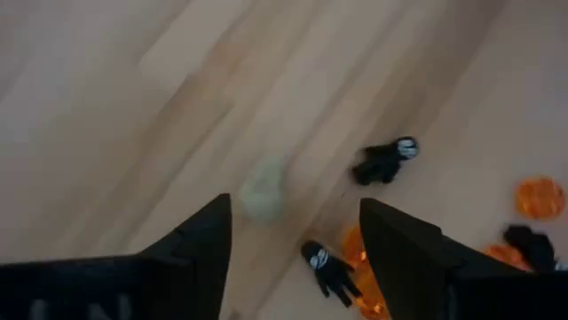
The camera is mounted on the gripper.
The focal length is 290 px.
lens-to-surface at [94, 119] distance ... 13.2 cm.
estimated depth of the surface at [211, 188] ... 13.8 cm.
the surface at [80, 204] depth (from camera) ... 12.9 cm.
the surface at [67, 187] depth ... 12.9 cm.
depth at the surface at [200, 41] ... 14.2 cm.
